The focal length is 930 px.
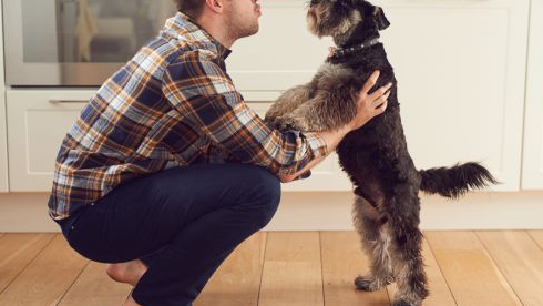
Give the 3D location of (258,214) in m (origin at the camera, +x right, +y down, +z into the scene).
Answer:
(-0.03, 0.16, 2.36)

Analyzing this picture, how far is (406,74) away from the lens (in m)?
3.38

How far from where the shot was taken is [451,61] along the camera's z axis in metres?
3.38

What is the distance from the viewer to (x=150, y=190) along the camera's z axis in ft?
7.57

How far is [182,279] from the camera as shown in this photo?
238 cm

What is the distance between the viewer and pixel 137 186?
2.32m

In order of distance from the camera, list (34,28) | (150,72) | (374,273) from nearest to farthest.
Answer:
1. (150,72)
2. (374,273)
3. (34,28)

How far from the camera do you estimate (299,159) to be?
2348 millimetres

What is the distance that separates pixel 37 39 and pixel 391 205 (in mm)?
1510

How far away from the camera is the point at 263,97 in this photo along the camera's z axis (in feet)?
11.1

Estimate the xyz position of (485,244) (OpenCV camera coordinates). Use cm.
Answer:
(77, 33, 336)

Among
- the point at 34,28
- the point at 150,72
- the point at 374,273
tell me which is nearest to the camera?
the point at 150,72

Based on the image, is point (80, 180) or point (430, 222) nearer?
point (80, 180)

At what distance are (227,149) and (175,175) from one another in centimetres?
15

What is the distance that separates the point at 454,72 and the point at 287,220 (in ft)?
2.73

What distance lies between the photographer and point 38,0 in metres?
3.31

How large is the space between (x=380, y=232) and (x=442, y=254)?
575 mm

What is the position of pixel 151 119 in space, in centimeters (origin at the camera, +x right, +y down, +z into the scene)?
(-29, -8, 225)

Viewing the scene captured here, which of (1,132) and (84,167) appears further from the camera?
(1,132)

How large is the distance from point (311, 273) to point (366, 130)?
0.68m

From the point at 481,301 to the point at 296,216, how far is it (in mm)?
992

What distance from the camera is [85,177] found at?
2.30m
